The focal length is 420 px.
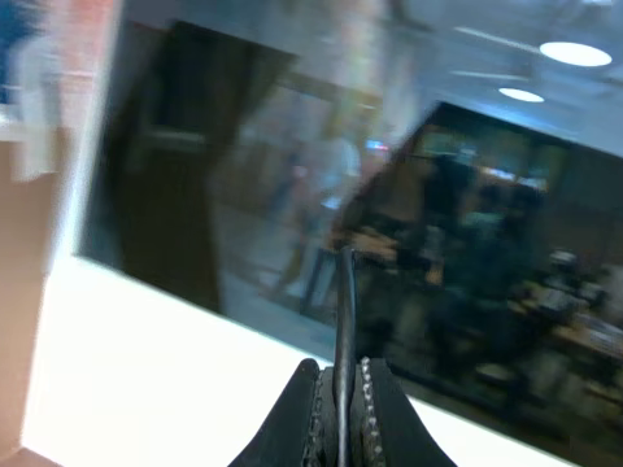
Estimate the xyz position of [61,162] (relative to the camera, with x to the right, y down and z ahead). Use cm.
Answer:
(-39.4, -11.2, 69.6)

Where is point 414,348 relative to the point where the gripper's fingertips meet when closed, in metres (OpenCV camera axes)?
(0.163, 0.154, 0.582)

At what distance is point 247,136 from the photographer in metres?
0.680

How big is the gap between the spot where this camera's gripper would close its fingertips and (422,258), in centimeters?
58.2

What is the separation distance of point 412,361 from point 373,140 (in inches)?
14.23

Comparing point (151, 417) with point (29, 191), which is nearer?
point (29, 191)

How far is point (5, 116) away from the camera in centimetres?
59.5

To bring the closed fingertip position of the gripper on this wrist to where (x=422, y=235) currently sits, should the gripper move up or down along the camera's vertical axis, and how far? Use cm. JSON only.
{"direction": "up", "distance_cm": 3.1}

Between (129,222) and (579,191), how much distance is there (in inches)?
28.55

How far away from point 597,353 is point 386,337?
1.076 feet

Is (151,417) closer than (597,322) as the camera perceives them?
No

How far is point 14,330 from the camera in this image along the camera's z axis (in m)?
0.720

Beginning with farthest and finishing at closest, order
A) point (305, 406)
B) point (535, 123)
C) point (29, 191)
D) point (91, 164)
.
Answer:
point (91, 164) → point (29, 191) → point (535, 123) → point (305, 406)

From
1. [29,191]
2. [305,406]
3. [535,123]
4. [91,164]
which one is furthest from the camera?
[91,164]

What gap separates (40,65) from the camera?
0.618m

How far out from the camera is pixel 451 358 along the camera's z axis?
66.7cm

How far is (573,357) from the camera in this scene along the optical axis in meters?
0.625

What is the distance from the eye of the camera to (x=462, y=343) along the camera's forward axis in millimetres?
659

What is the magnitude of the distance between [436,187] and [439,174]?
20mm

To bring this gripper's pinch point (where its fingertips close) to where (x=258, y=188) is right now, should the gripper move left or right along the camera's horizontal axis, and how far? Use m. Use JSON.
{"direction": "left", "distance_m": 0.090}

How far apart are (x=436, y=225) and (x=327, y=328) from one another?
0.812 ft

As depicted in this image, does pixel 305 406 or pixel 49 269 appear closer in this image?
pixel 305 406

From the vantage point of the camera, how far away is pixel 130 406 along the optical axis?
758mm

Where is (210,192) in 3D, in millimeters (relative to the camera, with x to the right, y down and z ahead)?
(-164, -67, 709)

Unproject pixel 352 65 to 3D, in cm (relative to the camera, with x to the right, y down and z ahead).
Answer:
(6.2, -25.1, 62.6)

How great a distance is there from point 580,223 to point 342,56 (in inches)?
17.08

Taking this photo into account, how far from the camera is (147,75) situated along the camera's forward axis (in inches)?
27.49
